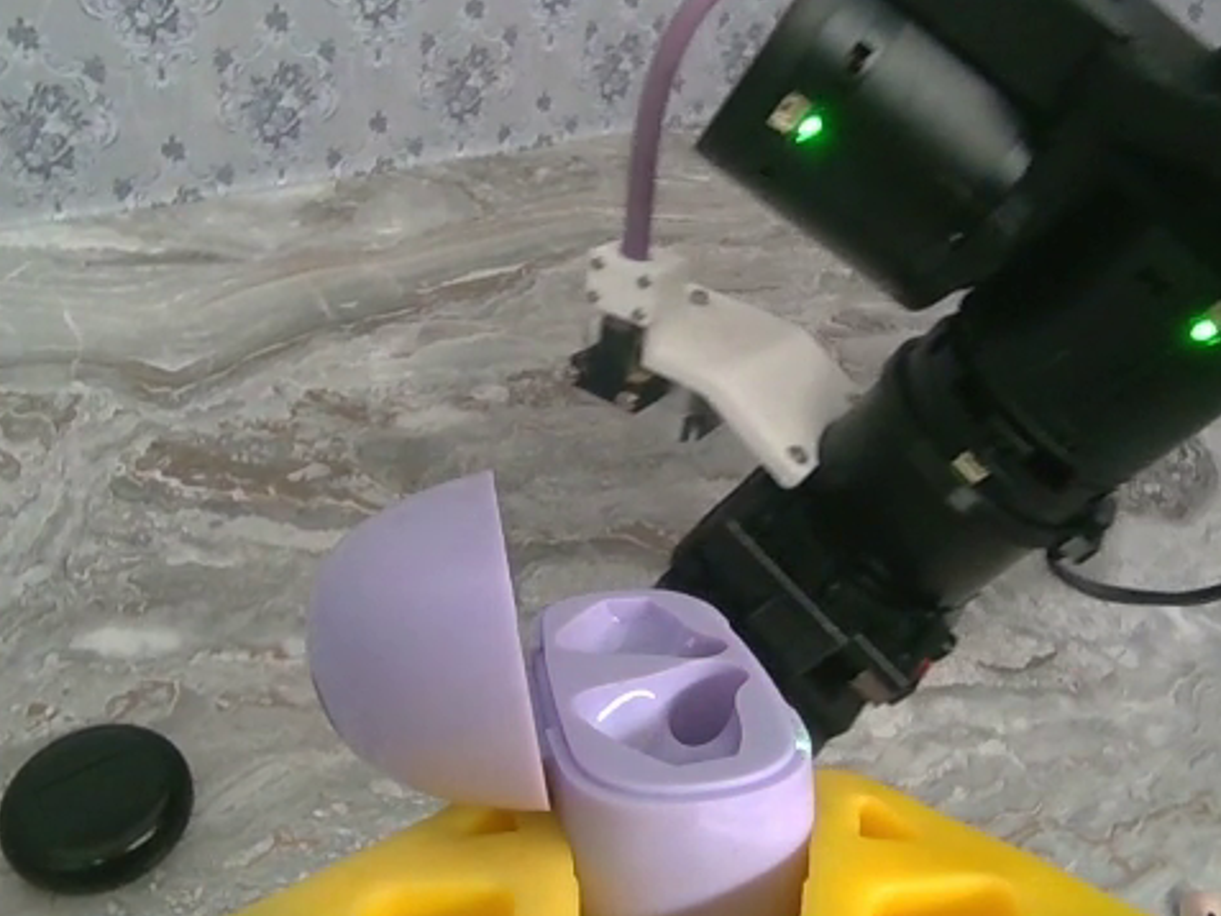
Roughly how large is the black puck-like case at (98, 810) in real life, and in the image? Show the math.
Real size ≈ 4.7 cm
Edges: (39, 751), (153, 865)
Size in the image = √((153 − 39)² + (865 − 751)²) = 161 px
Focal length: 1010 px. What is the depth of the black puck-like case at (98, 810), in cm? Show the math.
Distance from the camera = focal length × real size / size in the image = 1010 × 4.7 / 161 = 29.5 cm
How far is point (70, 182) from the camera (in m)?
0.502
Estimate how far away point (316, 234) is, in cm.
52.5
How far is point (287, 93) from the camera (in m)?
0.542
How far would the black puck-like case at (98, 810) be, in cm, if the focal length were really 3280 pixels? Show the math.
Distance from the camera = focal length × real size / size in the image = 3280 × 4.7 / 161 = 95.8 cm
